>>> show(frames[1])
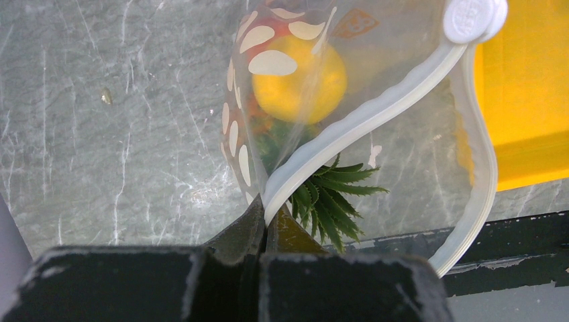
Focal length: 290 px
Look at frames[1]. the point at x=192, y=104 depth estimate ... 36 cm.
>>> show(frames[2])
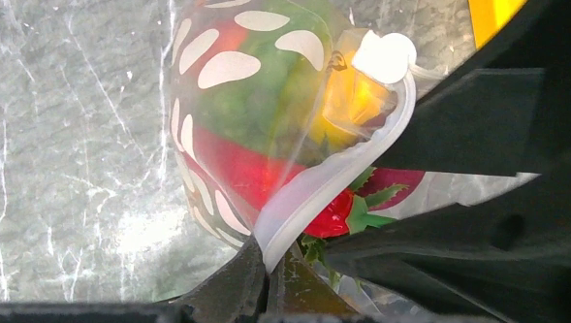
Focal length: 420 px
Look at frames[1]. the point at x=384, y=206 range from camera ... 40 cm.
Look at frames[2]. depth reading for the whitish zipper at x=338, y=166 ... 13 cm.
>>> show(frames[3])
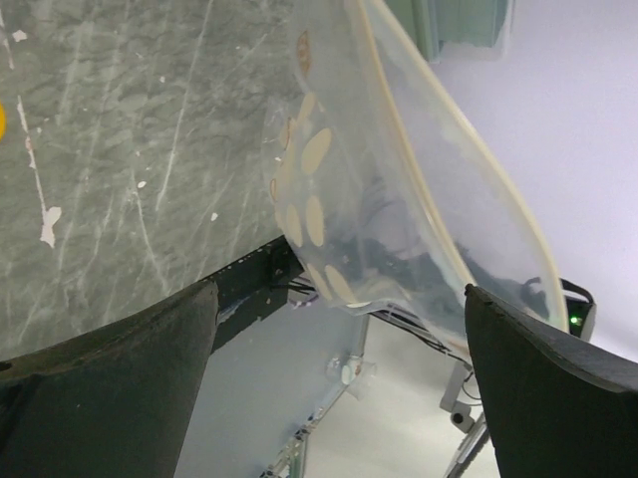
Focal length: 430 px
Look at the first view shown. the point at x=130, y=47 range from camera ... 34 cm.
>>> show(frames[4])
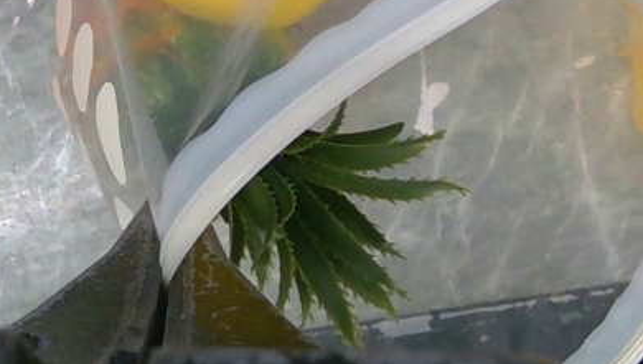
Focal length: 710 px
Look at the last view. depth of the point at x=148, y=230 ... 12 cm.
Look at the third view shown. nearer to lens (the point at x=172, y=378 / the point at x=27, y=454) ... The point at x=27, y=454.
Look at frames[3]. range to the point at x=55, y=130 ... 33 cm.
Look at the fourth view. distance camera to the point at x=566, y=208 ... 42 cm.
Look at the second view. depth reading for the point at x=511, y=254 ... 9 cm.
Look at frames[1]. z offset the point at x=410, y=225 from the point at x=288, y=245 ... 32 cm.
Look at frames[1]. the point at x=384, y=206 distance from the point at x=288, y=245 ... 35 cm.
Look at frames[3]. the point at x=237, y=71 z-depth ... 46 cm.
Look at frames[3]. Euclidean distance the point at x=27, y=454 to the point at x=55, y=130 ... 32 cm.
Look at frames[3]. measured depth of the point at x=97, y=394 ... 9 cm.
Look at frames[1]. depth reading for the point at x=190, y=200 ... 39 cm.
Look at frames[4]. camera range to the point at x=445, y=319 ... 43 cm.
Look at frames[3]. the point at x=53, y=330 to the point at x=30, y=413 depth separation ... 31 cm.
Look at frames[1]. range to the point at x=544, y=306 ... 44 cm.
